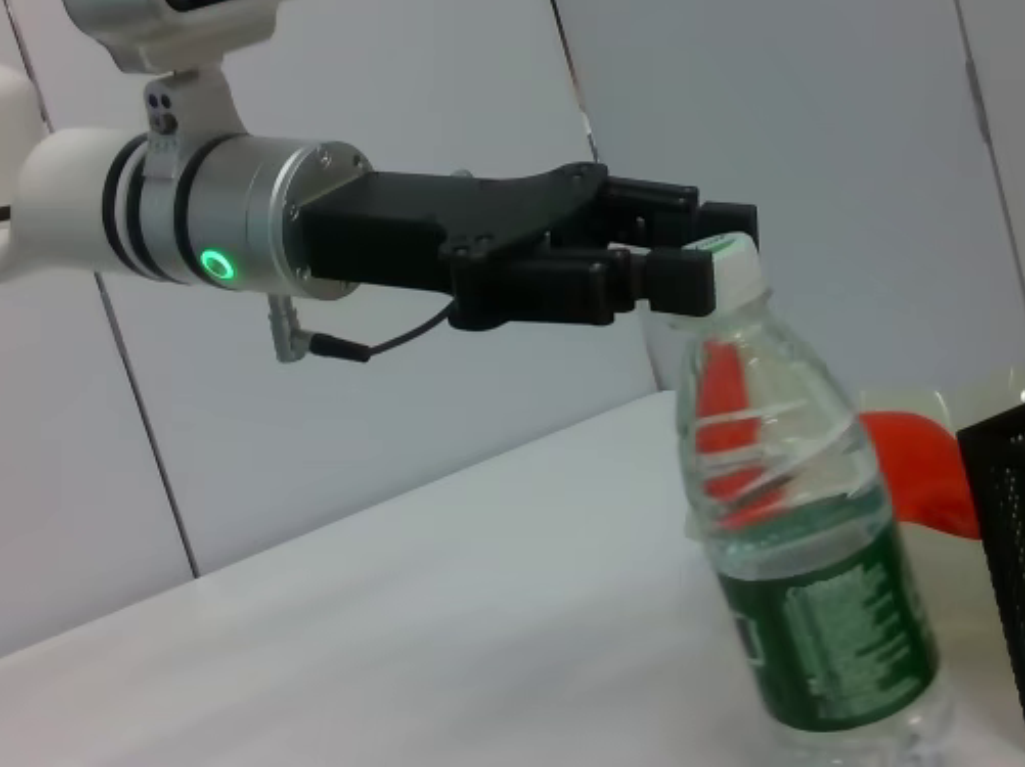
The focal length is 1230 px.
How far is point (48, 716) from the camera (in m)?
0.696
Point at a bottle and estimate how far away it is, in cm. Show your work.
Position in the image: (784, 485)
Opposite edges: (703, 537), (883, 481)
Size in pixels = sqrt((883 - 703)^2 + (537 - 481)^2) = 189 px
Actual size: about 5.8 cm
Depth = focal length * actual size / size in pixels = 1230 * 5.8 / 189 = 37.7 cm
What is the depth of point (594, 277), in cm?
35.5
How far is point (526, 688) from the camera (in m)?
0.561
